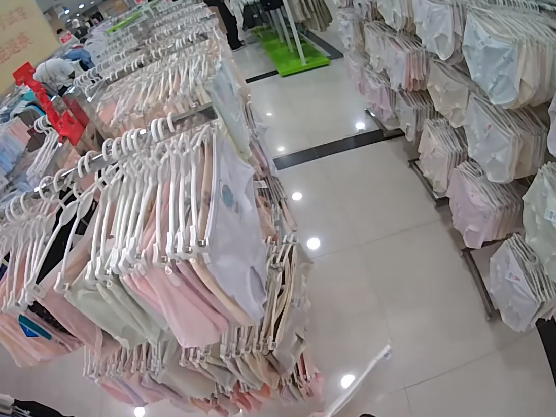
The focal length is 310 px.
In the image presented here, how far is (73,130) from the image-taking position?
44.7cm

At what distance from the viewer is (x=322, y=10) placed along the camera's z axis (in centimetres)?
256.0

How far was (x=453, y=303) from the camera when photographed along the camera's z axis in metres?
1.274

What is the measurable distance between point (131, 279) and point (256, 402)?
77.3 cm

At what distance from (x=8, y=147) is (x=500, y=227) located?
258.1cm

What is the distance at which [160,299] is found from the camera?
319mm

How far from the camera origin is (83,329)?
0.364 m

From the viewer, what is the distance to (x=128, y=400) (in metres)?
0.589

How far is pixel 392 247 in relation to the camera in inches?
62.72

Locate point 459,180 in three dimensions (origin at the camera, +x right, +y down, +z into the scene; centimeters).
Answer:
(79.7, -14.6, 119.9)

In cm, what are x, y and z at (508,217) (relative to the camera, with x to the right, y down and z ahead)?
(94.6, -0.7, 101.3)

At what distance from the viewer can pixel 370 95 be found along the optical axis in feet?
6.108

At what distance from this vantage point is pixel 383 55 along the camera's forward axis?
5.023ft

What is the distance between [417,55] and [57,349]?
168.6 cm

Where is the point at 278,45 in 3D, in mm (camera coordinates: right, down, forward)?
(78, -1987, 3446)

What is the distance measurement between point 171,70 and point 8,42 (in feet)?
1.240
